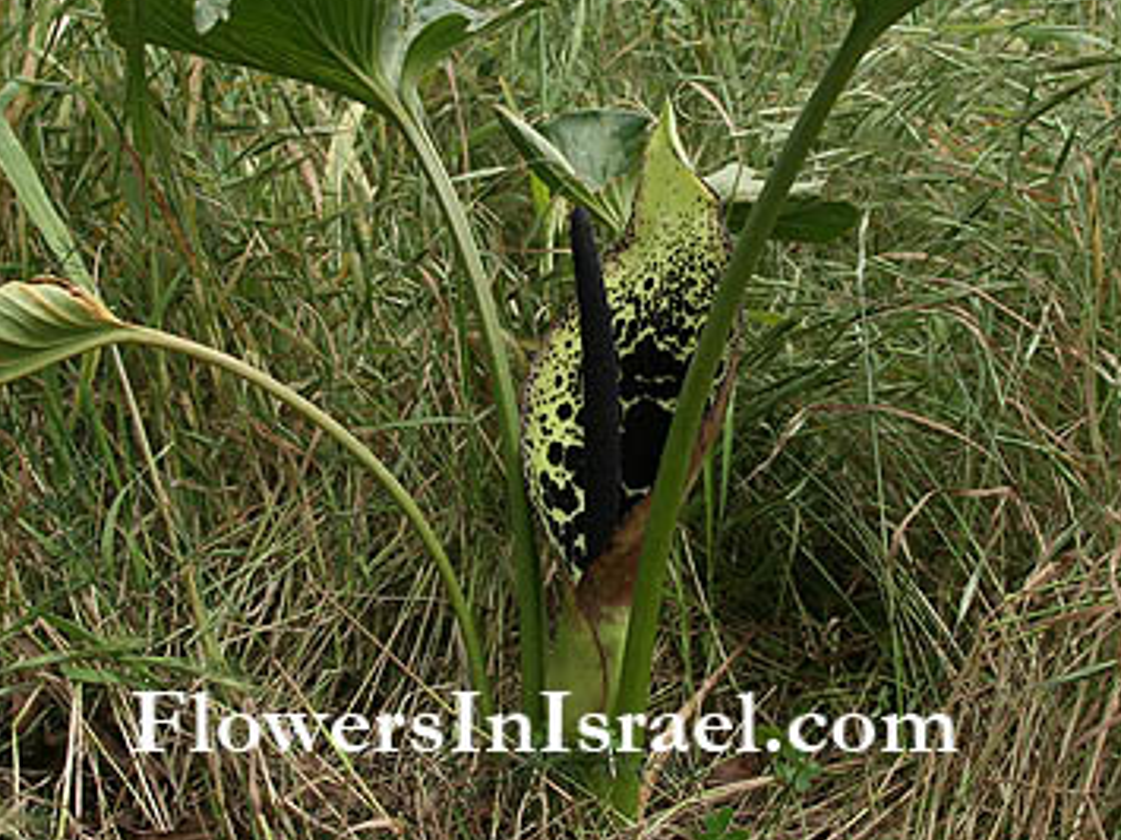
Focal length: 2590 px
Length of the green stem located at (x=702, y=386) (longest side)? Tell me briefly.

Best guess, 31.8 cm.

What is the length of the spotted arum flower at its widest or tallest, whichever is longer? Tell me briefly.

I make the spotted arum flower about 25.5 cm.

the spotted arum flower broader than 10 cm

No.

